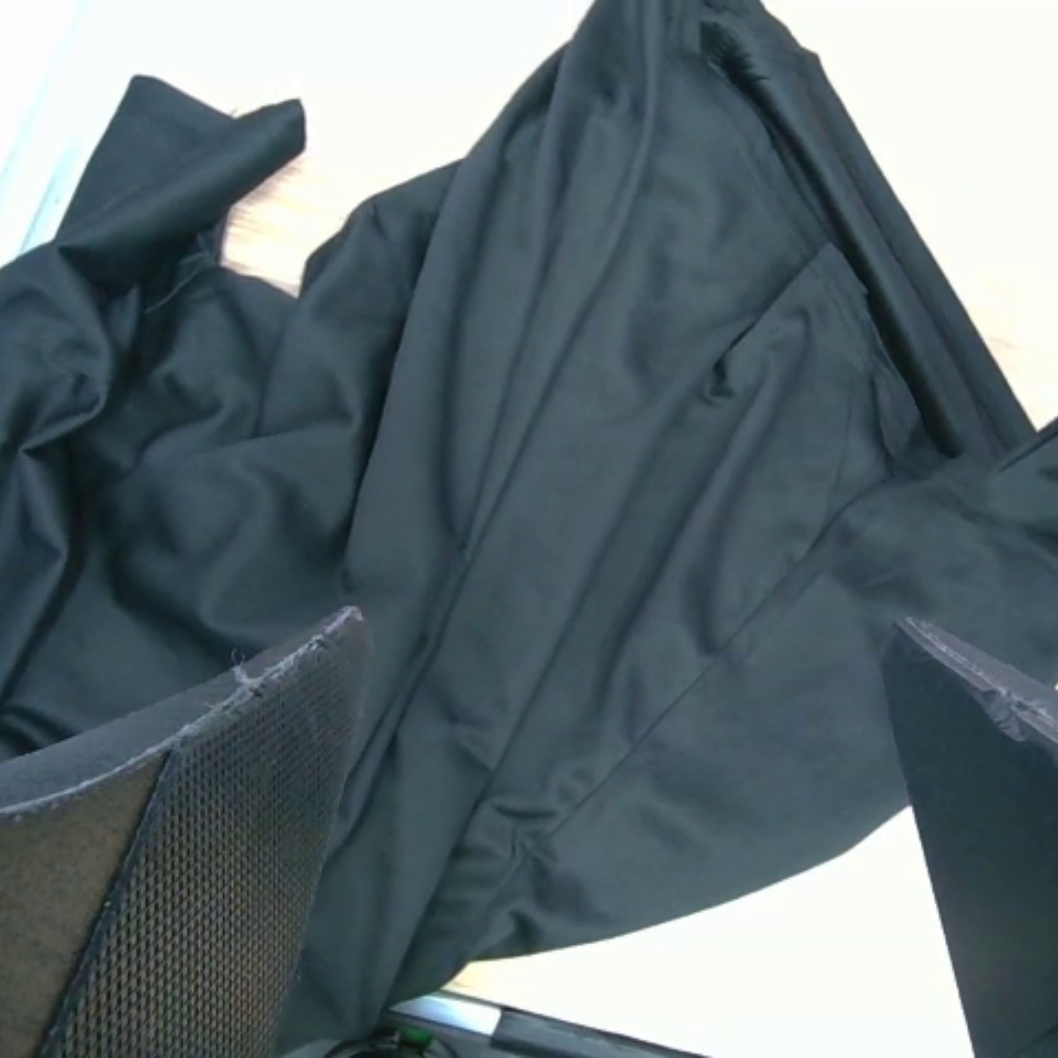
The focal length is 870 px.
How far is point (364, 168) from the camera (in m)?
0.37
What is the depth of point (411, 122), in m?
0.37
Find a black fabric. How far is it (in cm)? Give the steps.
Pixel: (633, 408)
Endpoints: (209, 110), (668, 916)
Apparent size = √((668 - 209)² + (916 - 110)²) = 928 px
Actual size ≈ 38.7 cm
Depth = focal length · actual size / apparent size = 870 · 38.7 / 928 = 36.3 cm
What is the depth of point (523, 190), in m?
0.38
